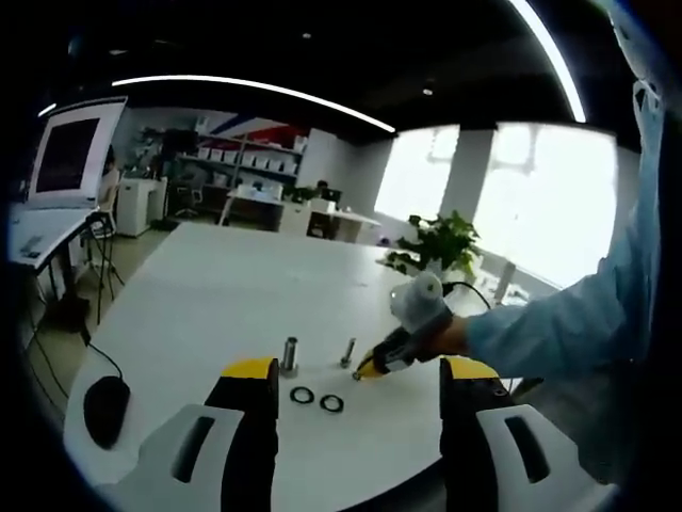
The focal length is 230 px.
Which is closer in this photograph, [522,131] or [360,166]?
[522,131]

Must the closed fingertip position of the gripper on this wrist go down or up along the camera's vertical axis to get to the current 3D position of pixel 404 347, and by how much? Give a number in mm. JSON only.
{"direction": "down", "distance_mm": 72}

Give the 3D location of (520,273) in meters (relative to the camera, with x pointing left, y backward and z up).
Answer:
(-1.848, -2.040, -0.152)

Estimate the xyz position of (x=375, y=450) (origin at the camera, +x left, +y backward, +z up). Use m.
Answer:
(-0.025, -0.210, -0.243)

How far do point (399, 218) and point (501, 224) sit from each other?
2.07 metres

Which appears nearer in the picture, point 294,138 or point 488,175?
point 488,175

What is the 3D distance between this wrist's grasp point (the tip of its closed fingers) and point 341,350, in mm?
312

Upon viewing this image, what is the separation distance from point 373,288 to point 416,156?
3874 mm

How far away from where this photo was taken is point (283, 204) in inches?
119.15

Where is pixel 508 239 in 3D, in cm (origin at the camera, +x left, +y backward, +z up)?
(-180.0, -221.0, 24.3)

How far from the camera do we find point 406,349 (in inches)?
11.43

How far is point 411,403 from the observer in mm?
307

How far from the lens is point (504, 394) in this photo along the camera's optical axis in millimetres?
64

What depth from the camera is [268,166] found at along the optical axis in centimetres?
490.3

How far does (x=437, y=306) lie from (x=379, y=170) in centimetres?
499.4

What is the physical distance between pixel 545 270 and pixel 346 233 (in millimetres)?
2950

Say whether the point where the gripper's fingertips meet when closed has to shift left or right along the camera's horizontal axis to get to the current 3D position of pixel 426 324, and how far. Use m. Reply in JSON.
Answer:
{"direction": "right", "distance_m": 0.093}

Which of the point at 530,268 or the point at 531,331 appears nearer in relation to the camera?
the point at 531,331

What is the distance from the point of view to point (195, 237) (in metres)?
0.75

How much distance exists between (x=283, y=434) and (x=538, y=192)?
9.527ft

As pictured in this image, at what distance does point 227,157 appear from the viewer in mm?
4341

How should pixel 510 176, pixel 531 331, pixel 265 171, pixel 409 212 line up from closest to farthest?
pixel 531 331 → pixel 510 176 → pixel 409 212 → pixel 265 171

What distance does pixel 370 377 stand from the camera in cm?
32.6

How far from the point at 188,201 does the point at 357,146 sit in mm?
4628

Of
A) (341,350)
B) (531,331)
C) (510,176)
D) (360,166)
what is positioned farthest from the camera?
(360,166)

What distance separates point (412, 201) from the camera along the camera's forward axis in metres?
3.85

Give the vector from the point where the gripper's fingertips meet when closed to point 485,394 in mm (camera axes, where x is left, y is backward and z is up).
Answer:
(-54, 57, -3)
